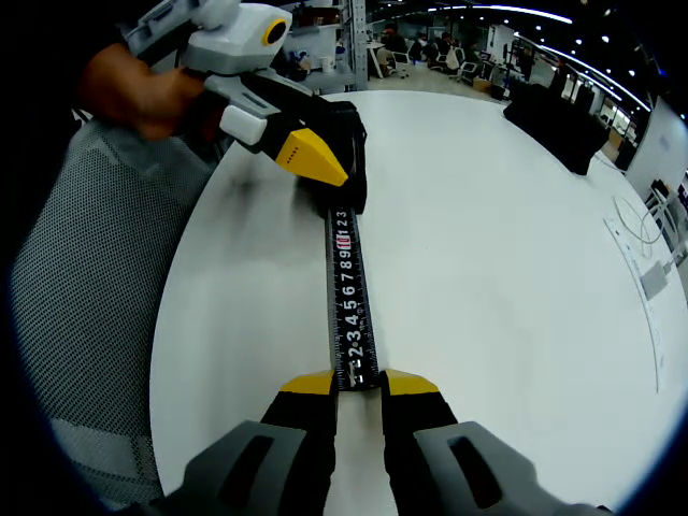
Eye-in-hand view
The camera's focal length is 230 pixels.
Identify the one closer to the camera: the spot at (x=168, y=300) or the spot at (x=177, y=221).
the spot at (x=168, y=300)
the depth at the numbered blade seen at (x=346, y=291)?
13.8 centimetres
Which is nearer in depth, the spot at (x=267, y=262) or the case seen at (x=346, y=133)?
the case seen at (x=346, y=133)
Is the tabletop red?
No, the tabletop is white.
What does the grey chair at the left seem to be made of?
Mesh fabric
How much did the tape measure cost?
The photo can't show what the tape measure cost.
